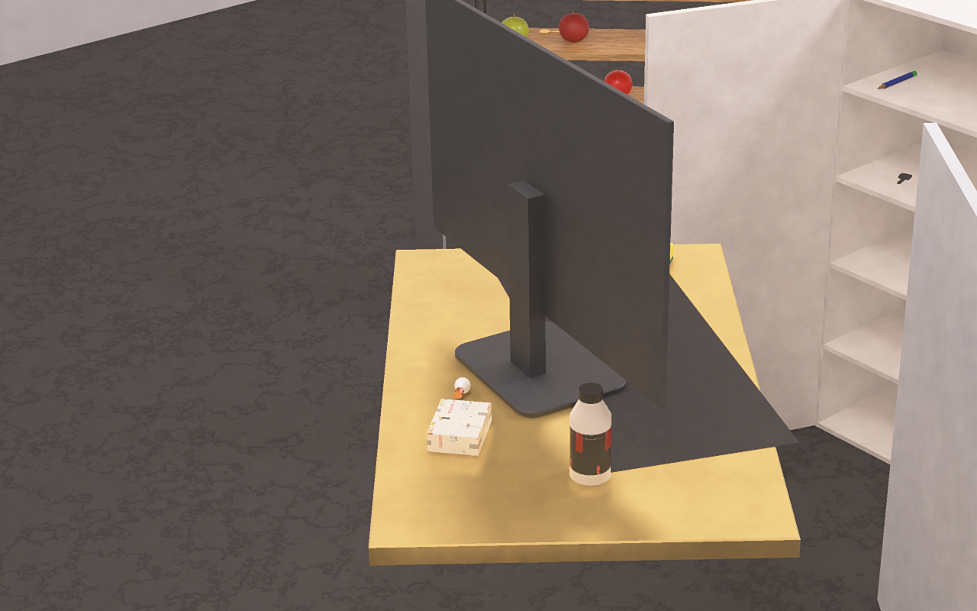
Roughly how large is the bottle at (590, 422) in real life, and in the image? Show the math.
Real size ≈ 13.3 cm
Endpoints: (590, 383), (590, 485)
Apparent size = 485 − 383 = 102 px
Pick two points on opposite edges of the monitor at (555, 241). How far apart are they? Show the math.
Real size ≈ 48.4 cm
Endpoints: (549, 50), (562, 409)
Apparent size = √((562 − 549)² + (409 − 50)²) = 359 px
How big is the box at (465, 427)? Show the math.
Real size ≈ 7.4 cm
Endpoints: (430, 424), (487, 429)
Apparent size = √((487 − 430)² + (429 − 424)²) = 57 px
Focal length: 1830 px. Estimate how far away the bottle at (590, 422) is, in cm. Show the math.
Depth = focal length × real size / apparent size = 1830 × 13.3 / 102 = 238.6 cm
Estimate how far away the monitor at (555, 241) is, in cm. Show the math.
Depth = focal length × real size / apparent size = 1830 × 48.4 / 359 = 246.7 cm
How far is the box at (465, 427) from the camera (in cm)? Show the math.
Depth = focal length × real size / apparent size = 1830 × 7.4 / 57 = 237.6 cm
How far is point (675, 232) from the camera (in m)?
3.437
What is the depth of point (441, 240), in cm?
409.1
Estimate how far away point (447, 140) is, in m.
2.624
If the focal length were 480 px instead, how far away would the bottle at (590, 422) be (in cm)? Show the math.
Depth = focal length × real size / apparent size = 480 × 13.3 / 102 = 62.6 cm
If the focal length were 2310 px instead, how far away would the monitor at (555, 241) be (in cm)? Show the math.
Depth = focal length × real size / apparent size = 2310 × 48.4 / 359 = 311.4 cm
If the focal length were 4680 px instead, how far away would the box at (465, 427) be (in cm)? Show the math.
Depth = focal length × real size / apparent size = 4680 × 7.4 / 57 = 607.6 cm
